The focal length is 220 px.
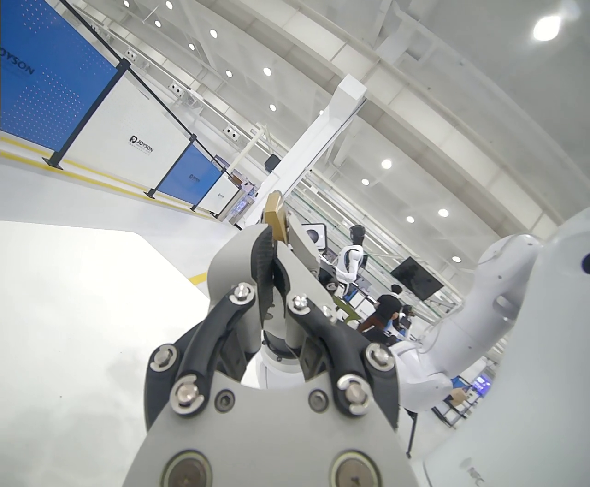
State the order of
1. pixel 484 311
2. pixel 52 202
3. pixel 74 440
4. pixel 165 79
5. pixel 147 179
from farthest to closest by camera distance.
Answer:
pixel 165 79
pixel 147 179
pixel 52 202
pixel 484 311
pixel 74 440

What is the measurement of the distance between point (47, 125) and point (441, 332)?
272.6 centimetres

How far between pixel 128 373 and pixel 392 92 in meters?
4.468

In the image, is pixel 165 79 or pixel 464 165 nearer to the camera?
pixel 464 165

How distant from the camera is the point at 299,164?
3.791 m

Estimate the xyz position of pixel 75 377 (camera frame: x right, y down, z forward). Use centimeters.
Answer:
(-25.2, 16.2, 25.2)

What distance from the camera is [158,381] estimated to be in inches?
2.72

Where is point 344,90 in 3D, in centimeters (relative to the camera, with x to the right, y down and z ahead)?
(96.8, -232.6, 319.5)

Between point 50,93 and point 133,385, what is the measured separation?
2339mm

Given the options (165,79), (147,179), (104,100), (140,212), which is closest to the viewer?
(104,100)

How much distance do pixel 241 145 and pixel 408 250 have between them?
5347 mm

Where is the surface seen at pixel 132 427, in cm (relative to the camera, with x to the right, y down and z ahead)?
(-18.1, 22.4, 25.3)

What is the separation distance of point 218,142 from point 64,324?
255.27 inches

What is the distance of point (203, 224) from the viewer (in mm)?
4190

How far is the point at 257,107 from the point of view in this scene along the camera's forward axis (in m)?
5.803

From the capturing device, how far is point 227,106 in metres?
5.828

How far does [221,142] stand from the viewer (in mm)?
5924

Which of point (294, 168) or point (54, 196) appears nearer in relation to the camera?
point (54, 196)

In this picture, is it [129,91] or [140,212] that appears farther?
[140,212]

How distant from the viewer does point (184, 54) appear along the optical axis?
559.1cm

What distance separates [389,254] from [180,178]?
5480mm

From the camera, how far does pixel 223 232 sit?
15.810 ft

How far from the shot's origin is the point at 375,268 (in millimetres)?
5912
